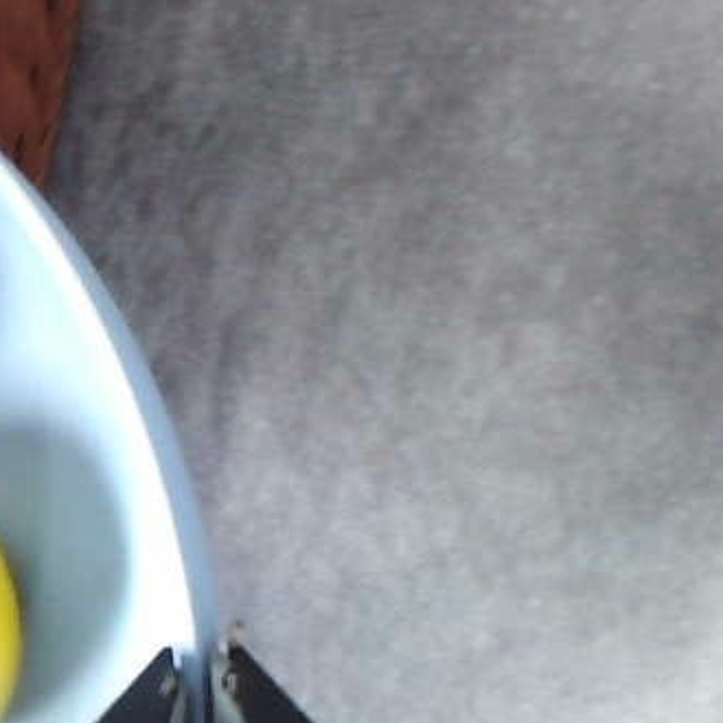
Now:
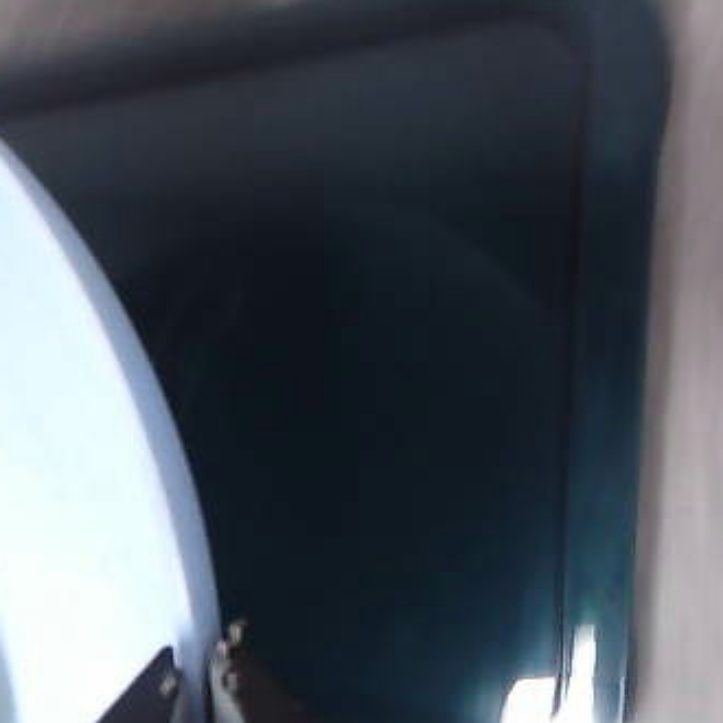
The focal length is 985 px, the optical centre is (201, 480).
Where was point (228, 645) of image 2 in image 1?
on the gripper
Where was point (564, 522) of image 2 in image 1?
out of view
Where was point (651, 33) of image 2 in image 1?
out of view
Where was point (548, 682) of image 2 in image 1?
out of view
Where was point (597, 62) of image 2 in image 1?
out of view
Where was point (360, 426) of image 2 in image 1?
out of view
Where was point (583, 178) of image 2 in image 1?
out of view
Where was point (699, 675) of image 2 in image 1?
out of view
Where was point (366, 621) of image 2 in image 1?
out of view
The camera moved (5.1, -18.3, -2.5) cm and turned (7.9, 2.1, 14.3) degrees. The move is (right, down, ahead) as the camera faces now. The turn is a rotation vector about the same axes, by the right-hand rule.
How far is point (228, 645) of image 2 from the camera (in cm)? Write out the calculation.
In image 1: it moves with the camera, so can't triangulate
Depth ≈ 12.8 cm
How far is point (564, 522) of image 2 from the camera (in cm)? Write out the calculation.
In image 1: out of view, so can't triangulate
Depth ≈ 19.4 cm
